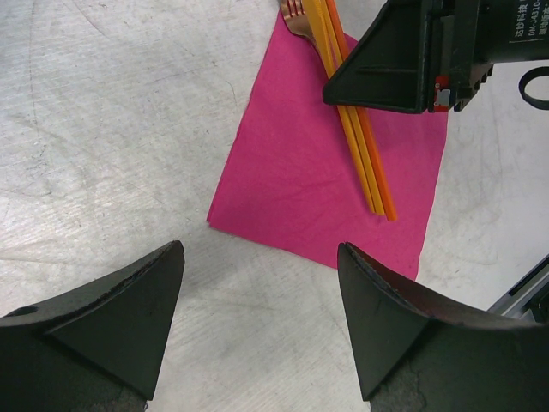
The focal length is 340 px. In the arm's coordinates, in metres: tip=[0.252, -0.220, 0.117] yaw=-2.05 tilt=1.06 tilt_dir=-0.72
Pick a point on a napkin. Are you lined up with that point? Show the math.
Napkin: pixel (288, 195)
Going straight down, the gripper lands at: (211, 250)
Error right in the picture ≈ 0.060 m
Error up in the picture ≈ 0.043 m
Picture right, in the arm's axes = (cos(yaw), sin(yaw)) = (cos(-2.05), sin(-2.05)) = (-0.461, -0.887)
Picture up, in the arm's axes = (-sin(yaw), cos(yaw)) = (0.887, -0.461)
Move = error right * picture right + error up * picture up = 0.060 * (-0.461, -0.887) + 0.043 * (0.887, -0.461) = (0.010, -0.073) m
Target = tip + move = (0.252, -0.220) + (0.010, -0.073) = (0.262, -0.293) m
Distance to move = sqrt(0.010^2 + (-0.073)^2) = 0.074 m
Lined up (within 0.02 m)? 0.074 >= 0.02, so no
